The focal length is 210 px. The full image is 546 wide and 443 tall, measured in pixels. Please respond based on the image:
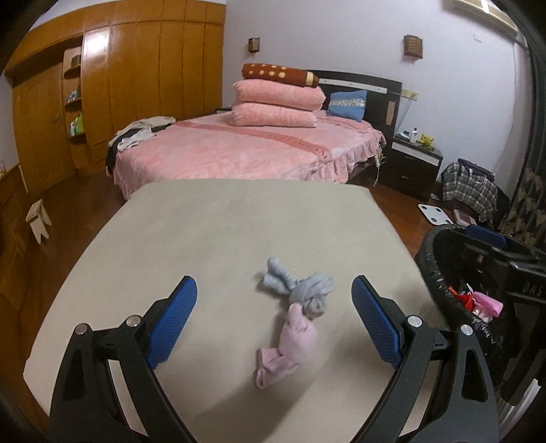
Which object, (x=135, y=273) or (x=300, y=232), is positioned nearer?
(x=135, y=273)

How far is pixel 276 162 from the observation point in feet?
2.55

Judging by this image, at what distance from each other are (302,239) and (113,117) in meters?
3.06

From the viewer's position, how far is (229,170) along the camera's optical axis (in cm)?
66.9

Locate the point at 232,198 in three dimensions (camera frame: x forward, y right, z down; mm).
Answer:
(422, -86, -53)

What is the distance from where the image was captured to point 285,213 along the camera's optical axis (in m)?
0.38

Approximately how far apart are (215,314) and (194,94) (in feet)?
11.60

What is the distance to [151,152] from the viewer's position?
0.86 metres

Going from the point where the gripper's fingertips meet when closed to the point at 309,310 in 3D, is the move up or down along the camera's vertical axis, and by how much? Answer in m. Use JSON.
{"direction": "down", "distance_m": 0.052}

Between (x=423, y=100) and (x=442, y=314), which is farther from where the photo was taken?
(x=423, y=100)

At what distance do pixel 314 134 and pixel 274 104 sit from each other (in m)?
0.36

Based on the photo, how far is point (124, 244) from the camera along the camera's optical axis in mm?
289

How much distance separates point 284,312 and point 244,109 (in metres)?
1.39

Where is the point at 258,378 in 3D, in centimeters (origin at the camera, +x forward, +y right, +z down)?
(14.7, -1.4, 13.5)

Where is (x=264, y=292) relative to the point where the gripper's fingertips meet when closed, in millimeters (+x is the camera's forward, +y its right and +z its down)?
(111, -12, 46)

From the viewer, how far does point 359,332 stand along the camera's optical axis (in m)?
0.20

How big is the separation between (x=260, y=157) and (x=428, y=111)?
6.155ft

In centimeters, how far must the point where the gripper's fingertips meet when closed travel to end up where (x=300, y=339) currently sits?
7.6

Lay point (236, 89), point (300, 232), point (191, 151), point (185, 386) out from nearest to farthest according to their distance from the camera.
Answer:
point (185, 386), point (300, 232), point (191, 151), point (236, 89)

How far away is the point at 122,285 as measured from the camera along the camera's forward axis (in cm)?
22.3

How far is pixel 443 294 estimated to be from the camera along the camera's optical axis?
0.20 m

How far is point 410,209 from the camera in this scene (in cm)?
144.1

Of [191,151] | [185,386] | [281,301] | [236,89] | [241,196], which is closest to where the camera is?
[185,386]

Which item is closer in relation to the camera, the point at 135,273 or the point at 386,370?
the point at 386,370

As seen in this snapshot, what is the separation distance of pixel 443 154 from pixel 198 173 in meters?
2.16

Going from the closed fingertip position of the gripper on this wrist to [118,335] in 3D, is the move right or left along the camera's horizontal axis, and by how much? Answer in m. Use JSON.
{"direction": "left", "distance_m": 0.061}

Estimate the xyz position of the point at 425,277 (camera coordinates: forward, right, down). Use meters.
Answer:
(0.245, 0.224, 0.079)
